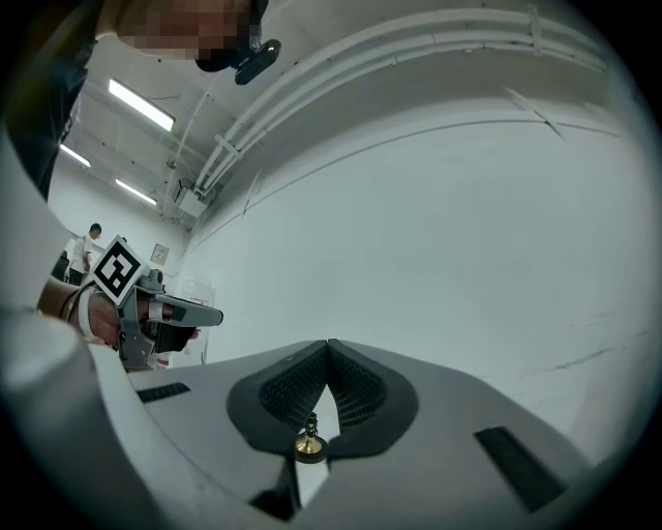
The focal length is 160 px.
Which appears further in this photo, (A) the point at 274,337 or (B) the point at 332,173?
(B) the point at 332,173

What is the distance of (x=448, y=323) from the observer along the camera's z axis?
37.8 cm

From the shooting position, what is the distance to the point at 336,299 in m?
0.61

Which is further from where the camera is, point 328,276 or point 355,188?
point 355,188

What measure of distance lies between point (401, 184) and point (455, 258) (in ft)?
1.35

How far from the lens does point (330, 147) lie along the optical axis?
45.87 inches

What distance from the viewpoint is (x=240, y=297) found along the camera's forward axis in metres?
1.01

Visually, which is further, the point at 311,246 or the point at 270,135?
the point at 270,135

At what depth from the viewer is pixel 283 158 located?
1.67 metres

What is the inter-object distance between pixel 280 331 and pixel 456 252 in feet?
2.61

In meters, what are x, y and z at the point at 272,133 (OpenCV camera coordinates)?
(-1.085, -2.404, 2.333)

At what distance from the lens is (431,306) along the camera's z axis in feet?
1.38

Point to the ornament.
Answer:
(307, 442)

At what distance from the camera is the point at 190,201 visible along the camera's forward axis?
2.63 meters

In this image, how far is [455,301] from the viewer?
0.39 meters

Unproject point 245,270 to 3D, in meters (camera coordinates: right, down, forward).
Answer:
(-0.645, 0.068, 1.100)

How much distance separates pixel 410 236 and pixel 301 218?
25.53 inches

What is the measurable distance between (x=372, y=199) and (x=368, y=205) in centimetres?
3.9
